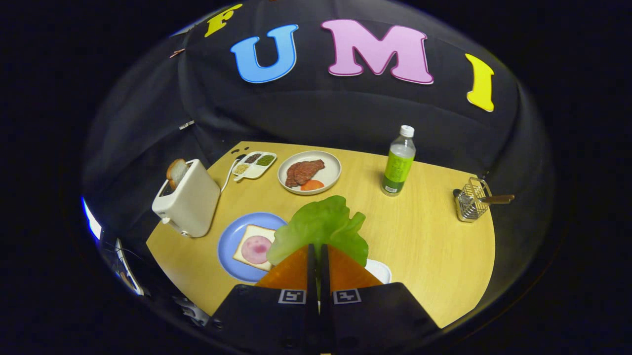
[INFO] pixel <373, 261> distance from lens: 11.4 inches
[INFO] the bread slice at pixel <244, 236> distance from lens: 13.3 inches
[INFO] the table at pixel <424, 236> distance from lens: 12.7 inches
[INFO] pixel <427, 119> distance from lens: 18.0 inches
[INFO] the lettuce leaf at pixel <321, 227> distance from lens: 6.3 inches
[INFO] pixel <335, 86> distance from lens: 18.7 inches
